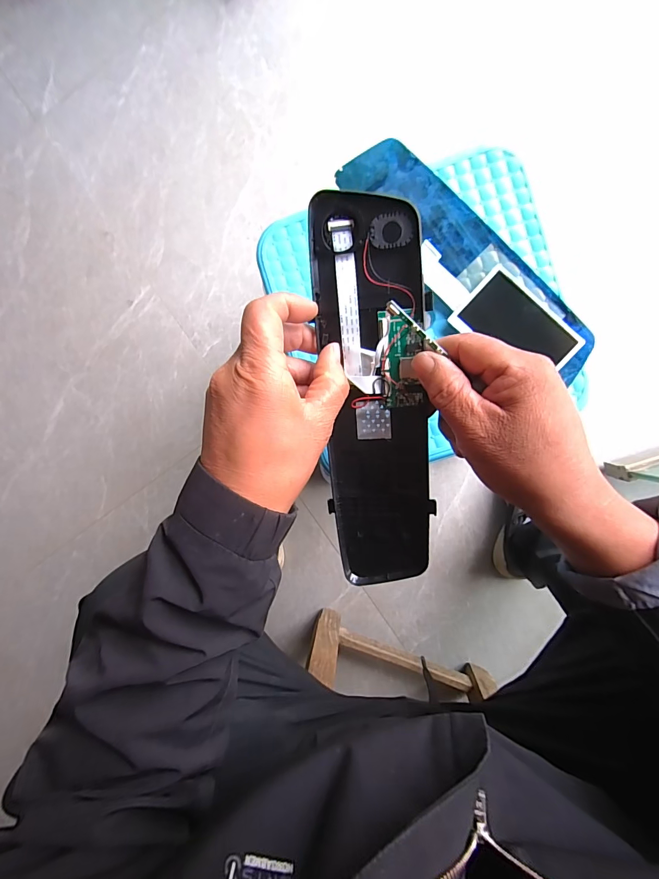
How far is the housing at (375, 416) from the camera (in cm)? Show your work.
Opposite edges: (360, 193), (387, 582)
Real size ≈ 28.8 cm
Apparent size = √((387 - 360)² + (582 - 193)²) = 390 px
Focal length ≈ 370 px
Distance from the camera = focal length · real size / apparent size = 370 · 28.8 / 390 = 27.3 cm
